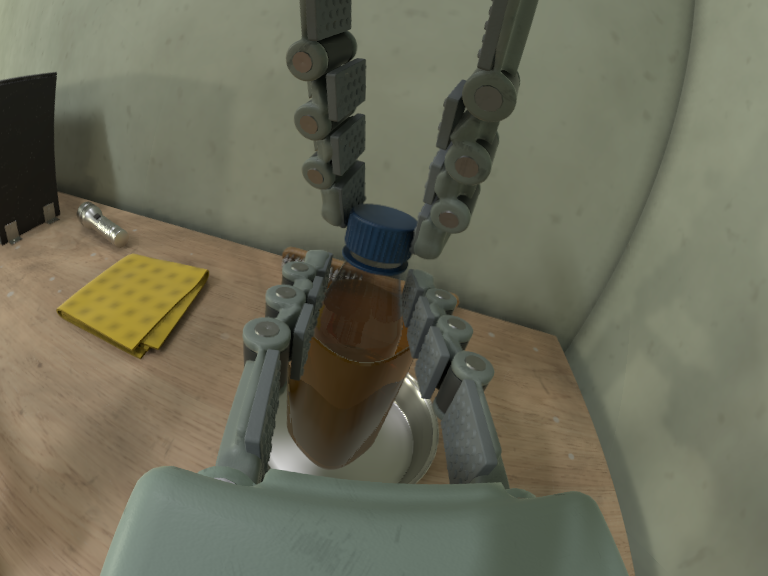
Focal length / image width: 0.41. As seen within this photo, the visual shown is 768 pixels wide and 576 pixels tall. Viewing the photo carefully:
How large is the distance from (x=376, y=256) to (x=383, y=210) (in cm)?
2.6

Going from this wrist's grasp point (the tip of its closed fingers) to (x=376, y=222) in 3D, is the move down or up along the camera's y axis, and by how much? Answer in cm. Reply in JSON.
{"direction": "up", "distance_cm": 3.1}

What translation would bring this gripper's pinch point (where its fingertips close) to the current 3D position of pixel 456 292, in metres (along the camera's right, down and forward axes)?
(0.121, 0.003, 0.332)

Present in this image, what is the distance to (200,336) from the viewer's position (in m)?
0.290

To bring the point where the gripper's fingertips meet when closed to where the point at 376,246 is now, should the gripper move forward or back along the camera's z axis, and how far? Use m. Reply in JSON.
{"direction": "back", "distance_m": 0.021}

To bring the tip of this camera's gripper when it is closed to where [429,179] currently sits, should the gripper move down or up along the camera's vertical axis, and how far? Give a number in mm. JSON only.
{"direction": "up", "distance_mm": 41}

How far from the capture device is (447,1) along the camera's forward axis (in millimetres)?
279

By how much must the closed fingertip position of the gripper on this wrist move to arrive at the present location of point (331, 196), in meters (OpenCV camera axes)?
(-0.014, -0.042, -0.024)

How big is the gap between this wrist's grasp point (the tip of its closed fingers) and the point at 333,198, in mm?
49

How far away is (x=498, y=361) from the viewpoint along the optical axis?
0.381 meters

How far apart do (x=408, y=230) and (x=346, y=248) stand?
3.3 cm

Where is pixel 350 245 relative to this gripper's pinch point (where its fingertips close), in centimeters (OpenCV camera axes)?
(-0.7, -2.3, -1.4)

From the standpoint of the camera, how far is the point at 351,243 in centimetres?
13.4

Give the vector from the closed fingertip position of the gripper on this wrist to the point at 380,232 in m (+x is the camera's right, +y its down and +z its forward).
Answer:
(0.007, -0.026, -0.024)

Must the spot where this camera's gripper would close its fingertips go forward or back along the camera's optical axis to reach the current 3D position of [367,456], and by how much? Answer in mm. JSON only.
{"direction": "forward", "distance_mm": 71}

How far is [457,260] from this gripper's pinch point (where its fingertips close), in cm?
33.1

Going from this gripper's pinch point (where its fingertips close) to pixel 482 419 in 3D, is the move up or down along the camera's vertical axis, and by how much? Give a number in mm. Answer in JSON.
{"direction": "down", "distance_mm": 32}

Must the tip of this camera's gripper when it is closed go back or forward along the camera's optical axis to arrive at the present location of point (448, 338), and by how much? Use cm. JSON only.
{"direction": "back", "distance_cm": 3.8}

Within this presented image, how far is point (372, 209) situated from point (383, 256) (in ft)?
0.083

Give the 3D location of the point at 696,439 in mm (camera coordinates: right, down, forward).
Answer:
(323, 157, 181)
